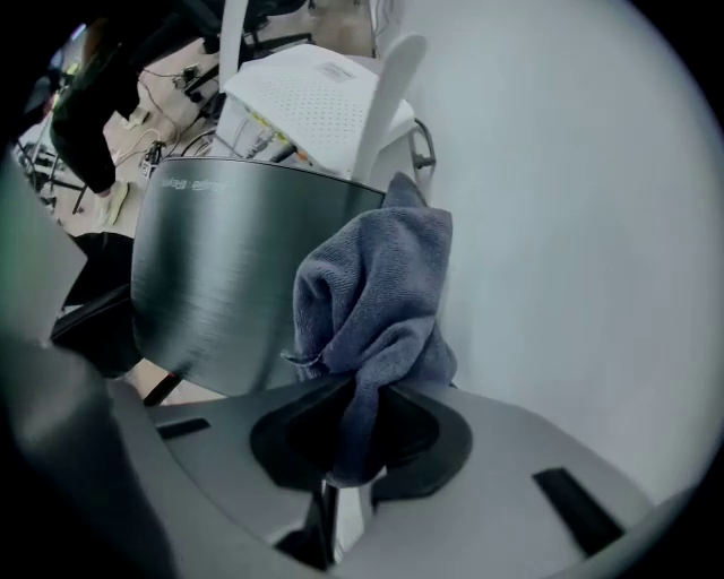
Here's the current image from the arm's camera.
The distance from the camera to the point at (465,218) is 15.2 cm.
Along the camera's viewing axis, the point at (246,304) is 9.8 cm out.
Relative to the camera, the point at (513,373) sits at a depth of 9.8 cm.
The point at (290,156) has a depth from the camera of 11.3 cm.
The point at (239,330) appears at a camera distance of 10.0 cm.
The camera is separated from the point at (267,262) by 9.8 cm.
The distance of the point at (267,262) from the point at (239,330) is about 5.1 cm.
